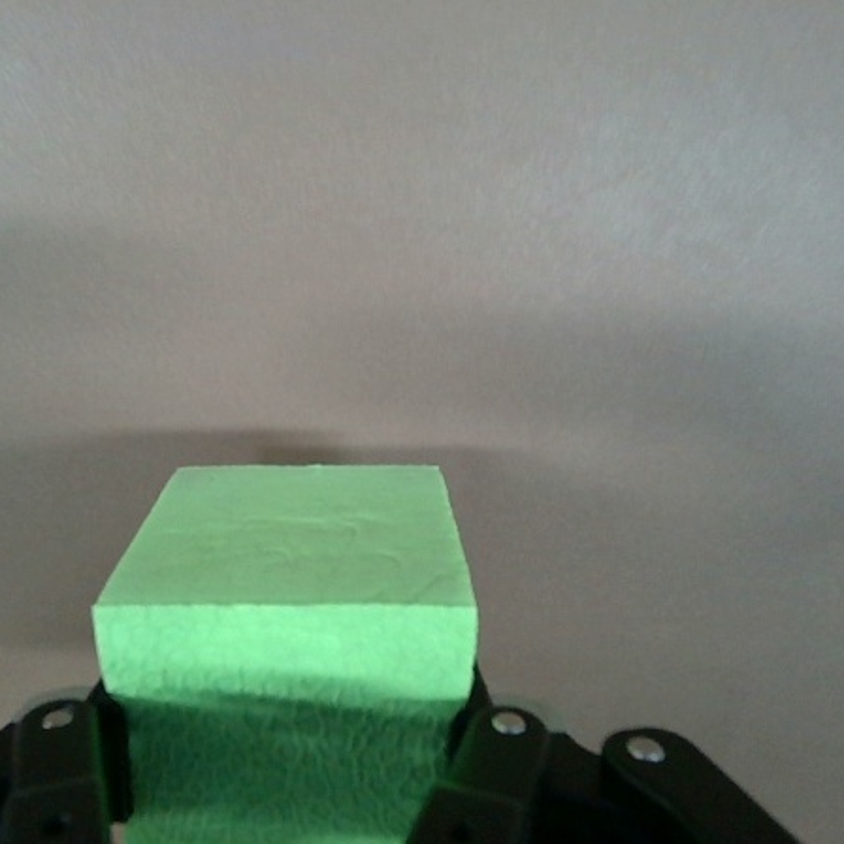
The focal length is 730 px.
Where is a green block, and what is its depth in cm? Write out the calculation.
Location: (287, 609)
Edges: (98, 654), (475, 654)
Apparent size = 475 - 98 = 377 px
True size: about 6.1 cm
Distance from the camera = focal length * true size / apparent size = 730 * 6.1 / 377 = 11.8 cm
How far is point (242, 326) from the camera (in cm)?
20.1
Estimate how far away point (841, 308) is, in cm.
21.2
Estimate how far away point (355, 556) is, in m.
0.129
